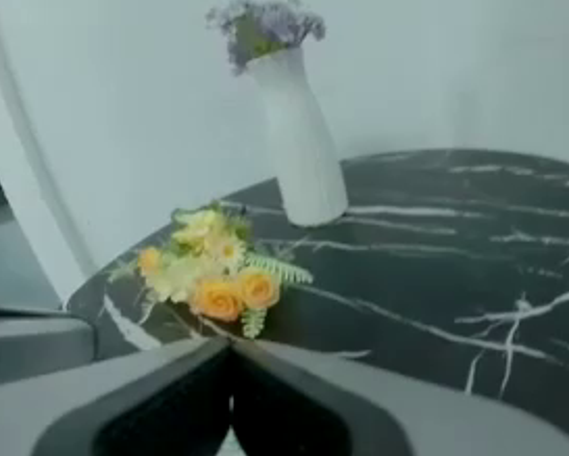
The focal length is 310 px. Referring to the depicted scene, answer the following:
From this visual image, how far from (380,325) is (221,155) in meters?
0.523

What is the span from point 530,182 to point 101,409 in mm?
501

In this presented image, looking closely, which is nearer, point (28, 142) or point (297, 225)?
point (297, 225)

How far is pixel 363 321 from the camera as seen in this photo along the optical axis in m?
0.277

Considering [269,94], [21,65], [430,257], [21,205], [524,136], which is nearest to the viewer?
[430,257]

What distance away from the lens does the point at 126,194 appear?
67.4cm

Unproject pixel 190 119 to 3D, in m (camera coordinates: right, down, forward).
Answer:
(-0.200, -0.233, 0.630)

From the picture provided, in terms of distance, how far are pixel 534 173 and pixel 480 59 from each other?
247 mm

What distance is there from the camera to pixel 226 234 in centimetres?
35.2

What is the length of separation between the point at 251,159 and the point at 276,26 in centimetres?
37.5

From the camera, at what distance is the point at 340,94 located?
649mm

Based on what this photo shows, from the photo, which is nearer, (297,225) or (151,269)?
(151,269)

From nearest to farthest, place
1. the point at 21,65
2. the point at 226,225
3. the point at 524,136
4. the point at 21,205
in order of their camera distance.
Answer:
the point at 226,225 → the point at 524,136 → the point at 21,65 → the point at 21,205

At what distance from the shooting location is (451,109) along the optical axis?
24.84 inches

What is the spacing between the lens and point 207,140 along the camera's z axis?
65.4cm

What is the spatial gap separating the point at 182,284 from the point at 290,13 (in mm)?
341

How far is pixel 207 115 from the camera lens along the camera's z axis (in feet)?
2.074

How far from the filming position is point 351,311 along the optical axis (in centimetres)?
29.1

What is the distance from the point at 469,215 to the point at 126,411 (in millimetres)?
400

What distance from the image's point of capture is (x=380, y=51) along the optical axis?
0.617 metres

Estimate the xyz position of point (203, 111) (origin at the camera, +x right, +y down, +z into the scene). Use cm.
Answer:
(-17.2, -24.9, 62.7)

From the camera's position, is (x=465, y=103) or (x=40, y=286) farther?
(x=40, y=286)

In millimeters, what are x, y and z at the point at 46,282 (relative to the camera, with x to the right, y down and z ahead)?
(-976, 251, 1100)
